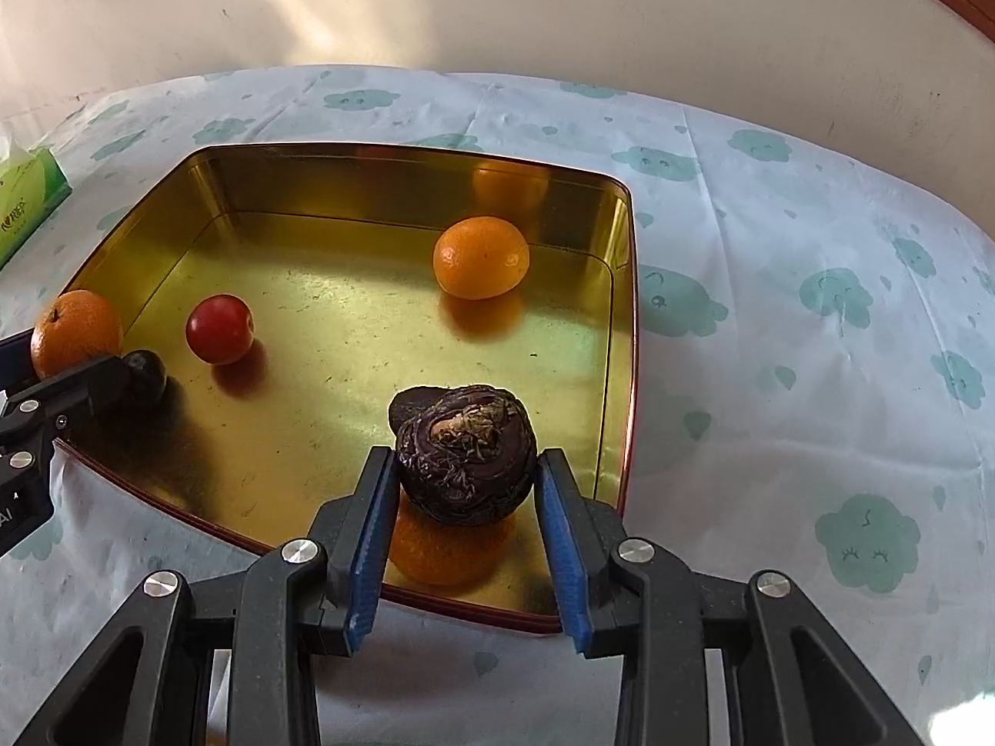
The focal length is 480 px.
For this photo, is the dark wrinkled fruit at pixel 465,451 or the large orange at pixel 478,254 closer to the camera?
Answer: Of the two, the dark wrinkled fruit at pixel 465,451 and the large orange at pixel 478,254, the one nearest the camera is the dark wrinkled fruit.
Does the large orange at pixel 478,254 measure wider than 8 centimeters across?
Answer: no
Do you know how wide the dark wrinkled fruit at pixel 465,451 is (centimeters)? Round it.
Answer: Measured across, the dark wrinkled fruit at pixel 465,451 comes to 3 centimeters.
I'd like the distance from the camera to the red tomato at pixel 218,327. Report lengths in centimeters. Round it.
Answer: From where the picture was taken, the red tomato at pixel 218,327 is about 18 centimeters away.
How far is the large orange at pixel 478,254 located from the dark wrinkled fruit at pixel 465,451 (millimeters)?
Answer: A string stretched from the large orange at pixel 478,254 to the dark wrinkled fruit at pixel 465,451 would measure 104 millimeters.
